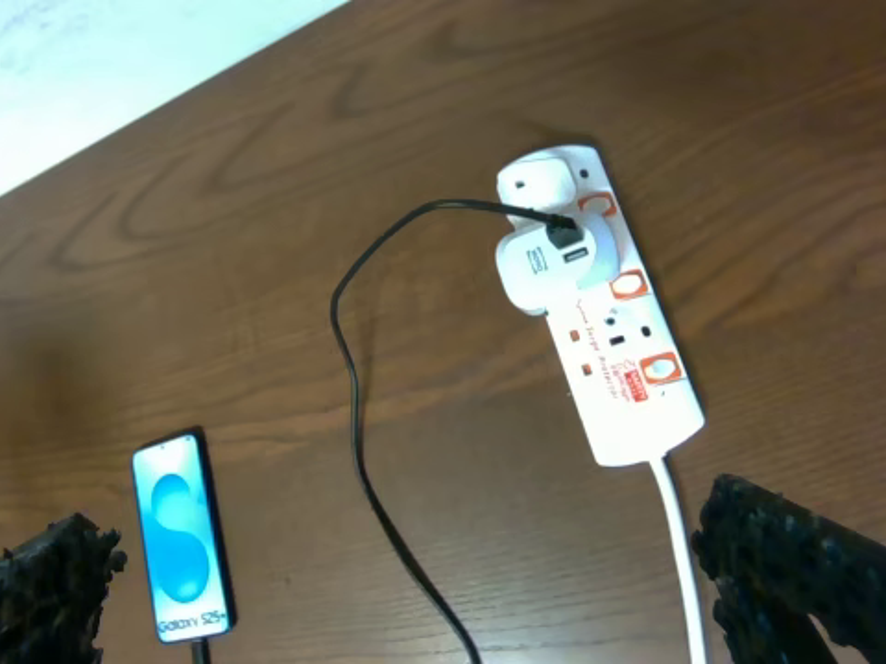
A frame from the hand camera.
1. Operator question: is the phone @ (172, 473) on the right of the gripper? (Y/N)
N
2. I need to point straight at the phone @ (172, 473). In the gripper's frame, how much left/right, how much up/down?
17.3 cm to the left; 24.3 cm down
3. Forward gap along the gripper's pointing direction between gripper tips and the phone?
about 32.8 cm
